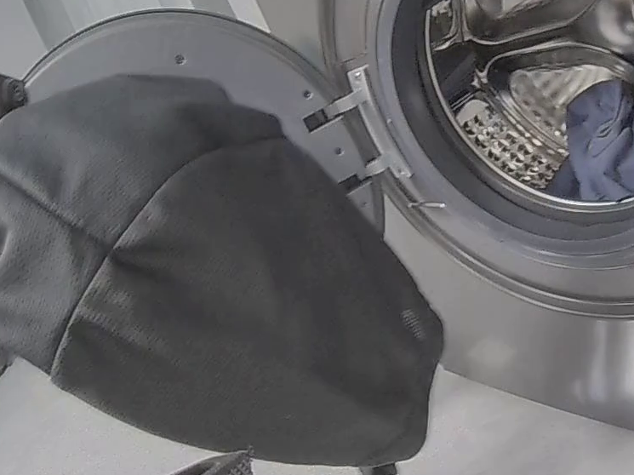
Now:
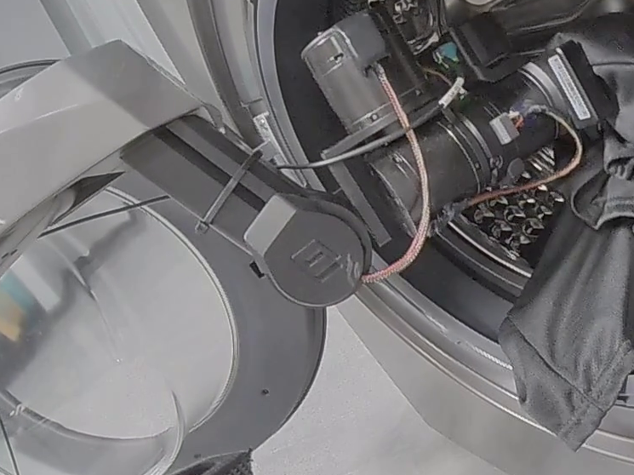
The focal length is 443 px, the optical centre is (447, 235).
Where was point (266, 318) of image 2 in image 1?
hidden
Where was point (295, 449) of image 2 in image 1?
hidden
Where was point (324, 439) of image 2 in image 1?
hidden
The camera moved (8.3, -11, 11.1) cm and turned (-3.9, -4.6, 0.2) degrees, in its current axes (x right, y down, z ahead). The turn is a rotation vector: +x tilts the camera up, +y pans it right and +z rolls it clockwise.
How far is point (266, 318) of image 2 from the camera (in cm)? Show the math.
In image 1: hidden, so can't triangulate
Depth by eye ~ 37.3 cm
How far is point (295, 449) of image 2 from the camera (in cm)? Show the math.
In image 1: hidden, so can't triangulate
Depth by eye ~ 72.8 cm
